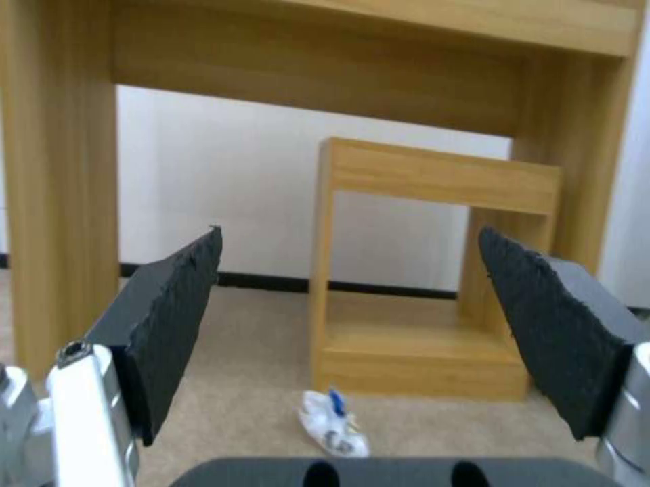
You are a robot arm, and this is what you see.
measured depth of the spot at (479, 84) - 108.0 cm
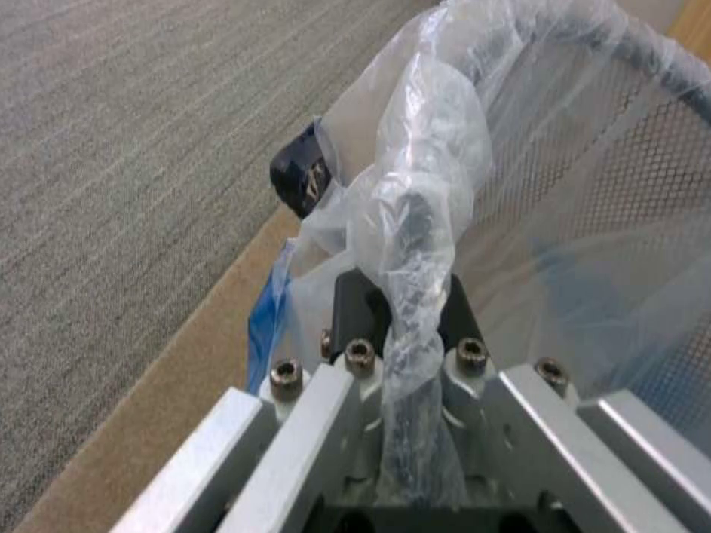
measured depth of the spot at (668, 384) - 20.5 cm
